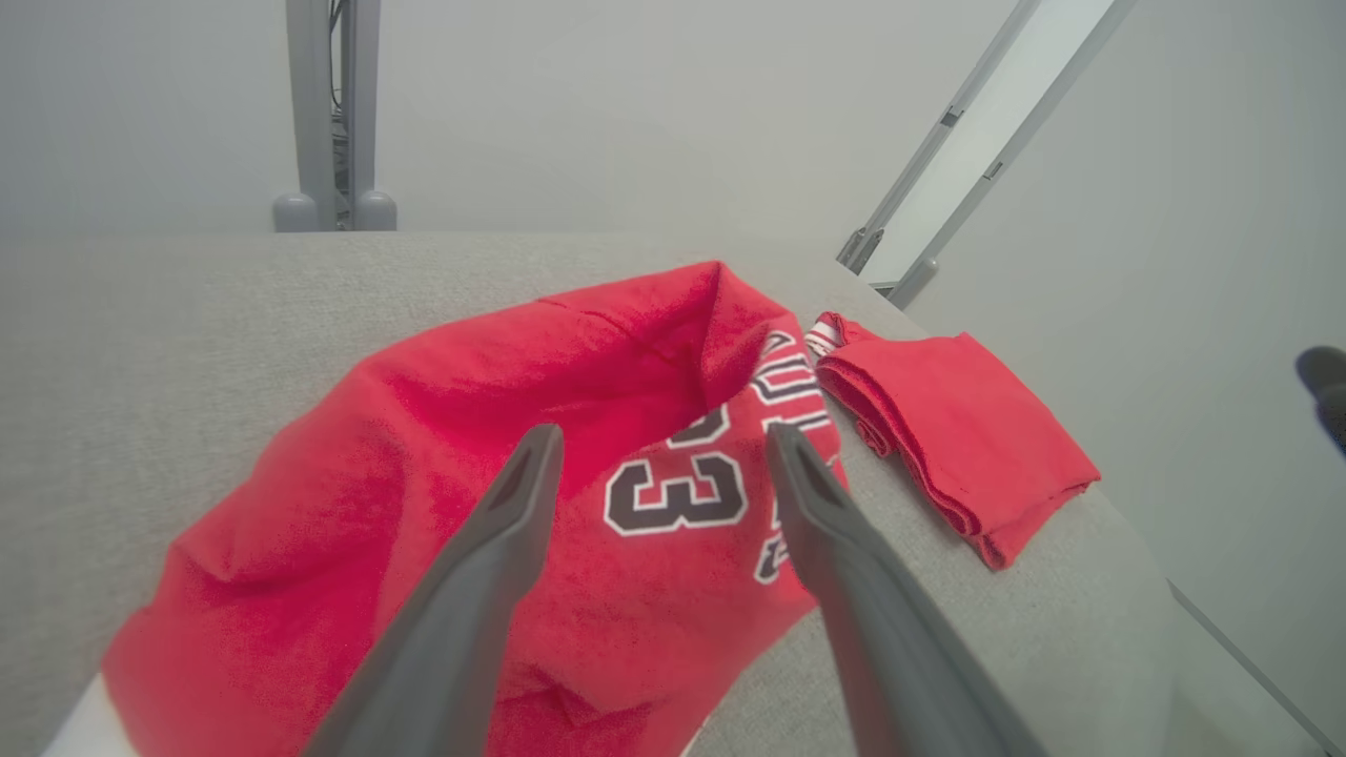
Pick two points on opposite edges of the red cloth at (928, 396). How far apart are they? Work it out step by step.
True span ≈ 17.6 cm
Edge pixels: (856, 324), (1048, 517)
Span in pixels = √((1048 − 856)² + (517 − 324)²) = 272 px
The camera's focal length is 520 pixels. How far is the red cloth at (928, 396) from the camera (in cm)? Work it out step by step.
Distance = focal length × true span ÷ span in pixels = 520 × 17.6 ÷ 272 = 33.6 cm
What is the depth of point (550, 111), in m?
0.601
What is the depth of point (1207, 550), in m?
0.727
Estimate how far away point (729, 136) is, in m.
0.755
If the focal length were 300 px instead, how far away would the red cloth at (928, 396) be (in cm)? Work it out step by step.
Distance = focal length × true span ÷ span in pixels = 300 × 17.6 ÷ 272 = 19.4 cm
